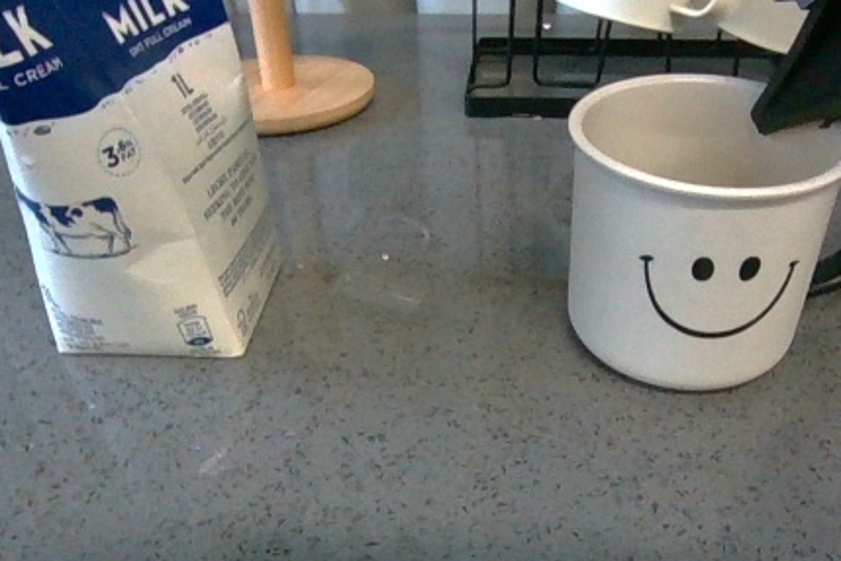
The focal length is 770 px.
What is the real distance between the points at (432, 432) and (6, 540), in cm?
13.4
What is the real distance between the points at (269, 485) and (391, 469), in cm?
3.9
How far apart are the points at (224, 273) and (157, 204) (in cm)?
3.6
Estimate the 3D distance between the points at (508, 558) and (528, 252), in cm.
16.8
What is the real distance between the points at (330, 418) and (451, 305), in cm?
8.2
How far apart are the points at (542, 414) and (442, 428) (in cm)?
3.6
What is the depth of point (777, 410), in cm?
27.2
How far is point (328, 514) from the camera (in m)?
0.24
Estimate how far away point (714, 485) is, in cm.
24.5
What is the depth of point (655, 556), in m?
0.22
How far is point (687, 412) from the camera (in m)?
0.27
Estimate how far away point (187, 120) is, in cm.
27.2
